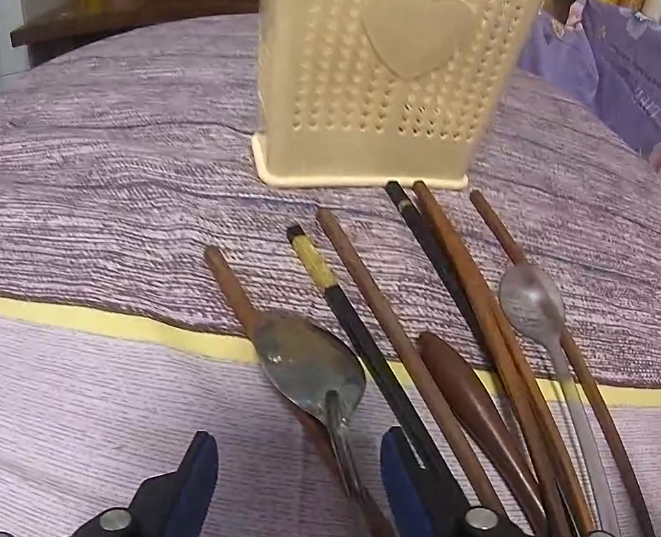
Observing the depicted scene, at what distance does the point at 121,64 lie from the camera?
353 mm

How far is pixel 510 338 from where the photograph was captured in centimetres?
17.3

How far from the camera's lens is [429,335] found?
6.44 inches

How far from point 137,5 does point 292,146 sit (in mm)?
673

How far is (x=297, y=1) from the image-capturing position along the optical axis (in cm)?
15.6

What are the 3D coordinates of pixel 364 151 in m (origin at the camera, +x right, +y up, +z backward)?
(0.019, 0.065, -0.228)

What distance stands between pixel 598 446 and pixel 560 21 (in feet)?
4.280

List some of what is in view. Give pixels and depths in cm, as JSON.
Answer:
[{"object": "brown chopstick", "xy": [233, 289], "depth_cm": 17.2}, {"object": "table", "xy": [37, 200], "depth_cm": 19.8}, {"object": "black chopstick", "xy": [353, 323], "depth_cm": 16.8}, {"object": "cream holder", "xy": [389, 54], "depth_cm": 18.3}, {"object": "metal spoon", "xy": [315, 361], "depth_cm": 14.9}]

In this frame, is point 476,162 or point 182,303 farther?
point 476,162

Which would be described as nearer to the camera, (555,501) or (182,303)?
(555,501)

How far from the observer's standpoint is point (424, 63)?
0.190m

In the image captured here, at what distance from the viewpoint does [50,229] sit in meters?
0.185

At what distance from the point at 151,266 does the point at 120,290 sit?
19 millimetres

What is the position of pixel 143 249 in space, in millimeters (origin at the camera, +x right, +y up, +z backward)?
(-87, 11, -185)

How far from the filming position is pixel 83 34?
0.610 m

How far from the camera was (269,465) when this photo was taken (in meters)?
0.126

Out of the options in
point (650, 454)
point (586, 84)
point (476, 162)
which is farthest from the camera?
point (586, 84)

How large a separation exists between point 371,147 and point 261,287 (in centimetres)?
10.4
